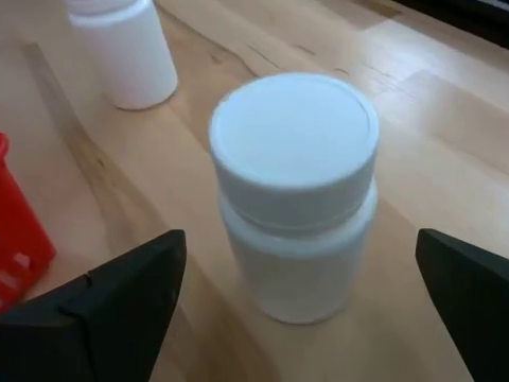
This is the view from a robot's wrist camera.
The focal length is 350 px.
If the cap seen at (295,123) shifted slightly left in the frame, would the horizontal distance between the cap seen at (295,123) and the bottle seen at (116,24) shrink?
Yes.
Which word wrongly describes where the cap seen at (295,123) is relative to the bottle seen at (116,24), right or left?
Left.
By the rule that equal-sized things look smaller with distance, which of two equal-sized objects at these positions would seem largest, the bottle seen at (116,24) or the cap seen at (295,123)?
The cap.
